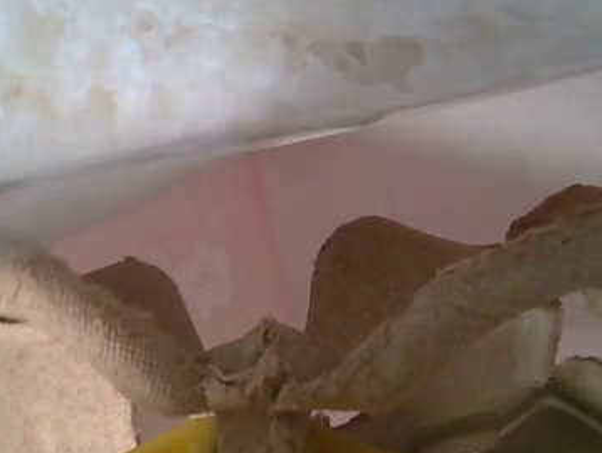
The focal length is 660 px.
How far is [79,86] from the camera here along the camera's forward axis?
1.332 ft

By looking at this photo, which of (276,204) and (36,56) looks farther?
(36,56)

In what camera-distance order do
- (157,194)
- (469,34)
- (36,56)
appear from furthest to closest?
(36,56) → (157,194) → (469,34)

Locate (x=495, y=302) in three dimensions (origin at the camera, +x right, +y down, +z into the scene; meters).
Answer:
(0.020, 0.008, 0.069)

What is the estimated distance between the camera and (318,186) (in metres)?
0.345

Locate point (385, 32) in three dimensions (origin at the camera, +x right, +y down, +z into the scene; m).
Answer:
(0.041, -0.095, 0.324)

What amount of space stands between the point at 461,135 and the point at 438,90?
2.4 cm

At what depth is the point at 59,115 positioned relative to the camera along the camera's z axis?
41.4 cm

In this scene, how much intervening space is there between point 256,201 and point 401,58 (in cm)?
10.6

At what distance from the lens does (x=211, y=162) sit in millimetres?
371

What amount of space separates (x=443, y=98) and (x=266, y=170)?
0.100 meters

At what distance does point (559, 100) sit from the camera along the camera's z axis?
0.296 m

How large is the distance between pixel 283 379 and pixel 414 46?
0.900 feet

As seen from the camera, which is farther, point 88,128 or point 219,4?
point 88,128

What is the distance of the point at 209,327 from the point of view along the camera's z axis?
0.377 meters

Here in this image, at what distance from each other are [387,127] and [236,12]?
107 mm

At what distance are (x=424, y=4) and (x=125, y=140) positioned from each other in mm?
191

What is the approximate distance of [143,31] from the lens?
383 millimetres

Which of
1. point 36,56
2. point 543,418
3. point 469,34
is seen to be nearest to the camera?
point 543,418

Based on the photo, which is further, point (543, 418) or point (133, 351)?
point (543, 418)

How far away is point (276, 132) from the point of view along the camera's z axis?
35.3cm

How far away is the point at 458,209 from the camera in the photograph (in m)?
0.318

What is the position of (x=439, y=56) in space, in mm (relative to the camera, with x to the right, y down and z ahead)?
(65, -80, 315)
